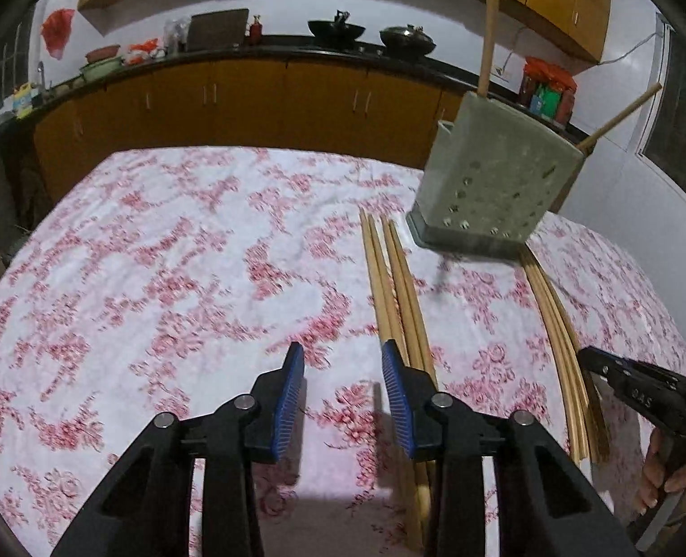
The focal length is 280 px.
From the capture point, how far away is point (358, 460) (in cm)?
12.0

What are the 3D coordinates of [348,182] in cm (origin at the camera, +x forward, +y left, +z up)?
(30.9, -0.6, 11.2)

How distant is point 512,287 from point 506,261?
0.040 metres

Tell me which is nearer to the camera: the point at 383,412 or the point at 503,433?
the point at 503,433

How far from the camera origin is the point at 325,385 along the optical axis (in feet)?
0.483

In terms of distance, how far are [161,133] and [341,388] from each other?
169.5cm

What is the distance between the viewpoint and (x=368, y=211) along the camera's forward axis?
10.79 inches

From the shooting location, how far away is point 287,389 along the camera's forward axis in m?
0.084

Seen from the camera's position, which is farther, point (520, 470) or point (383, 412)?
point (383, 412)

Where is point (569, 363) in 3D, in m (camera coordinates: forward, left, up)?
(0.174, -0.198, -0.075)

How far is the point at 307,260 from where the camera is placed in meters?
0.212

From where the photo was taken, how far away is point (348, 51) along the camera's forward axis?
1.058 m

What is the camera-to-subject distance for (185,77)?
3.141 ft

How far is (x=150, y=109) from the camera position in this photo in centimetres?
104.0

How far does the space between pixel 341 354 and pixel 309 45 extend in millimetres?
1761

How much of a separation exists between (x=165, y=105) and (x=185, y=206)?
1.432m

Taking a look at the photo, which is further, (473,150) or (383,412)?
(473,150)

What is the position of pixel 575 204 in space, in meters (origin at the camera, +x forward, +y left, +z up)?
(1.380, -1.632, 0.523)

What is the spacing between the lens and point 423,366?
0.160 m

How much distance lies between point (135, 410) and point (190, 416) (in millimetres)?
36

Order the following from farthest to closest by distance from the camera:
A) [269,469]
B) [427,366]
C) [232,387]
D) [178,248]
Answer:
[178,248], [427,366], [232,387], [269,469]

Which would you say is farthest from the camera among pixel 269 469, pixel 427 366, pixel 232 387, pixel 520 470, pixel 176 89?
pixel 176 89

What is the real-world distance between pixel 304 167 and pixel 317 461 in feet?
1.004
